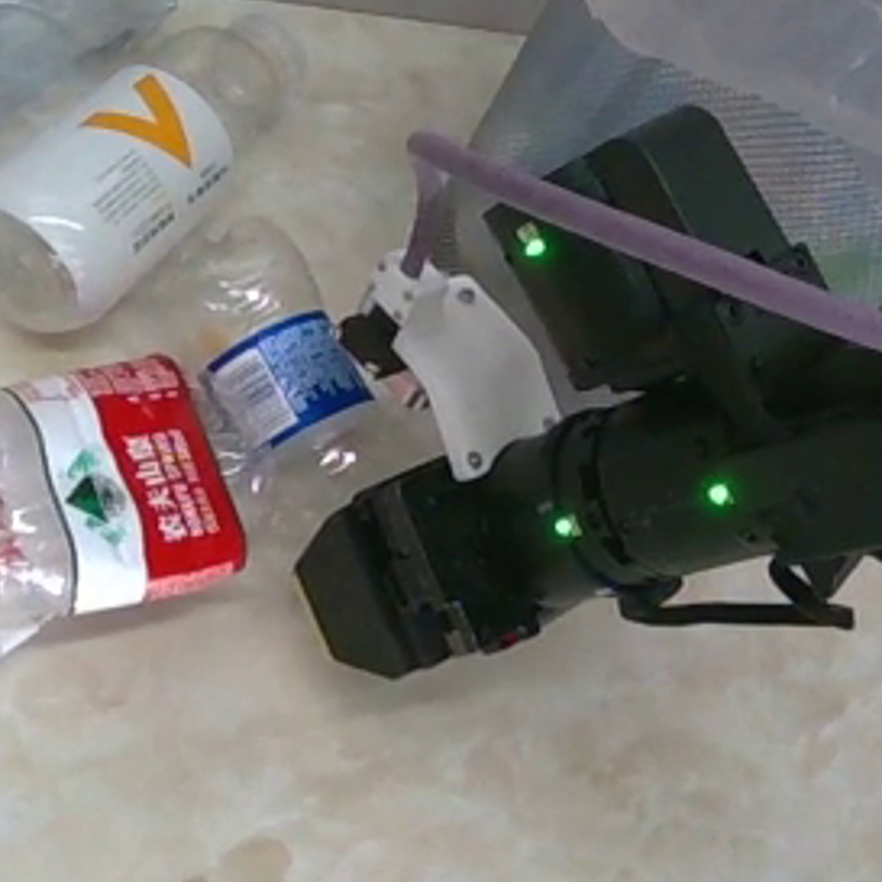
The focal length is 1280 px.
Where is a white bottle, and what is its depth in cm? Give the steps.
Location: (75, 218)
Opposite edges: (81, 101), (186, 232)
Size in pixels = sqrt((186 - 81)**2 + (232 - 101)**2) = 168 px
Actual size ~ 6.3 cm
Depth = focal length * actual size / size in pixels = 1280 * 6.3 / 168 = 48.0 cm
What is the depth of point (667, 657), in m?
0.565
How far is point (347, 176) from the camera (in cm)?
62.0
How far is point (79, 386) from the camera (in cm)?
42.7
